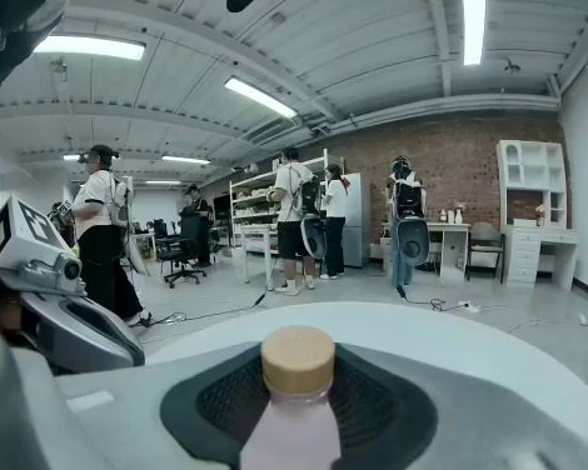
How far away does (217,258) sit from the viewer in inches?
175.27

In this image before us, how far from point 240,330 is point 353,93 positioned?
3.56 meters

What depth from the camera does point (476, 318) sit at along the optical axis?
1083 mm

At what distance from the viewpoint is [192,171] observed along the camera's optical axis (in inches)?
214.58

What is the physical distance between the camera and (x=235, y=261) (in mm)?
3997

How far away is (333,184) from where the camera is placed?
2.37 meters

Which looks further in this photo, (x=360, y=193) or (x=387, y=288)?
(x=360, y=193)

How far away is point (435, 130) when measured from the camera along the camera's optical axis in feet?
7.88

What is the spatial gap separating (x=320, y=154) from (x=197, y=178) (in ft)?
13.39

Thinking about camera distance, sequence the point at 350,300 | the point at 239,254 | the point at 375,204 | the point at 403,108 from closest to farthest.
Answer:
the point at 350,300 → the point at 403,108 → the point at 375,204 → the point at 239,254

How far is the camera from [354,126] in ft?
10.16

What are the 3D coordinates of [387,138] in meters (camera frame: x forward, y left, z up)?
(2.935, -1.597, 1.719)

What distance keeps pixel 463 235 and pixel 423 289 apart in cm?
116.2

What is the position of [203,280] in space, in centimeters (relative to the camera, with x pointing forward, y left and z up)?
(270.0, 138.8, -67.8)

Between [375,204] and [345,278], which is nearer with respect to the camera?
[345,278]

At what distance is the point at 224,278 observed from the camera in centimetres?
279.6

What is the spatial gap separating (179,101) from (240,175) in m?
2.60
